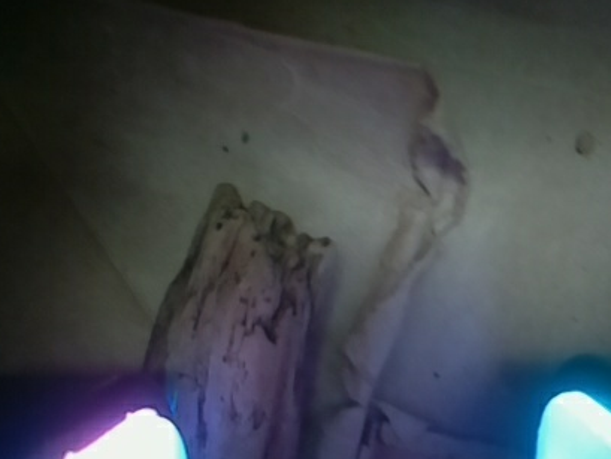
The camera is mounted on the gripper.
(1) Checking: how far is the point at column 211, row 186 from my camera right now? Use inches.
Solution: ~3.1 in
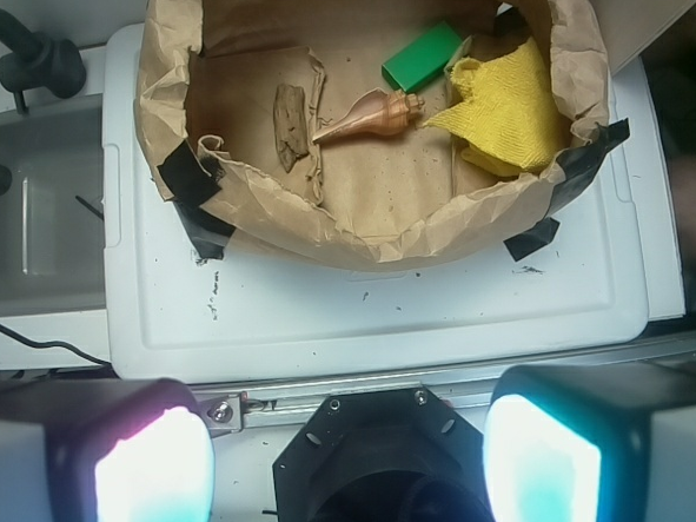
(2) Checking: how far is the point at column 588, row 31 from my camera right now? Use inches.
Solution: ~7.8 in
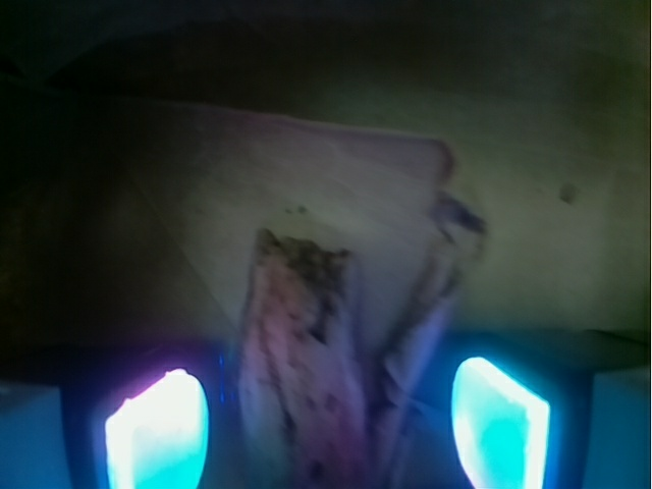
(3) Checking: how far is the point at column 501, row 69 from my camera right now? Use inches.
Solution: ~2.6 in
